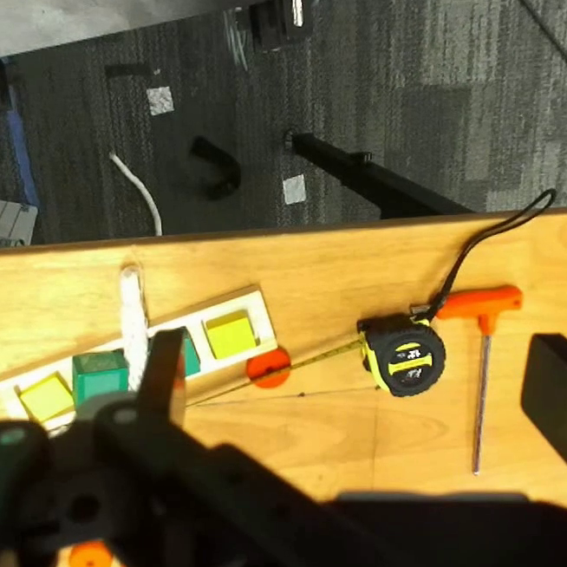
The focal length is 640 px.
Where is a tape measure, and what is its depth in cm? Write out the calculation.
Pixel: (403, 344)
Edge pixels: (397, 314), (410, 396)
Size in pixels = √((410 - 397)² + (396 - 314)²) = 83 px
Physical size ≈ 6.7 cm
Depth = focal length × physical size / size in pixels = 640 × 6.7 / 83 = 51.7 cm
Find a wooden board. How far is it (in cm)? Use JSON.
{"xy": [345, 437], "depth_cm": 56.6}
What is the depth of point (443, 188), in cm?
145.8
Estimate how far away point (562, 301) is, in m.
0.55
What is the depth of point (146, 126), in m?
1.32
